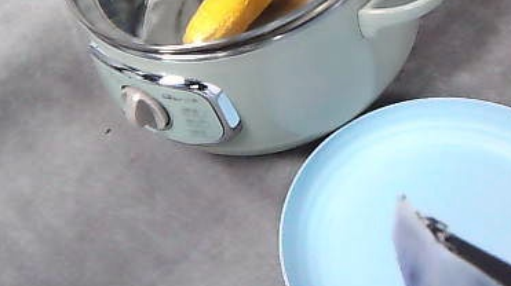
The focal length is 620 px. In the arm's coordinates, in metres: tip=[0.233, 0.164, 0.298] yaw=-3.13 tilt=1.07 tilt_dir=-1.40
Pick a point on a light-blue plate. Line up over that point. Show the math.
Light-blue plate: at (478, 190)
Spot straight below the gripper: below the image
Offset right in the image ~ 0.124 m
Offset up in the image ~ 0.148 m
Image right, in the arm's axes = (cos(yaw), sin(yaw)) = (cos(-3.13), sin(-3.13)) = (-1.000, -0.012)
Image up, in the arm's axes = (-sin(yaw), cos(yaw)) = (0.012, -1.000)
Move = offset right * image right + offset up * image up = 0.124 * (-1.000, -0.012) + 0.148 * (0.012, -1.000) = (-0.122, -0.149) m
New position = tip + move = (0.233, 0.164) + (-0.122, -0.149) = (0.111, 0.015) m
Length of the move = sqrt((-0.122)**2 + (-0.149)**2) = 0.193 m
Lined up before the move (within 0.02 m)? 0.193 >= 0.02, so no
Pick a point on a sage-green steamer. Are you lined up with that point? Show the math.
Sage-green steamer: at (284, 81)
Spot straight below the gripper: below the image
Offset right in the image ~ 0.015 m
Offset up in the image ~ 0.188 m
Image right, in the arm's axes = (cos(yaw), sin(yaw)) = (cos(-3.13), sin(-3.13)) = (-1.000, -0.012)
Image up, in the arm's axes = (-sin(yaw), cos(yaw)) = (0.012, -1.000)
Move = offset right * image right + offset up * image up = 0.015 * (-1.000, -0.012) + 0.188 * (0.012, -1.000) = (-0.013, -0.188) m
New position = tip + move = (0.233, 0.164) + (-0.013, -0.188) = (0.220, -0.024) m
Length of the move = sqrt((-0.013)**2 + (-0.188)**2) = 0.188 m
Lined up (within 0.02 m)? 0.188 >= 0.02, so no
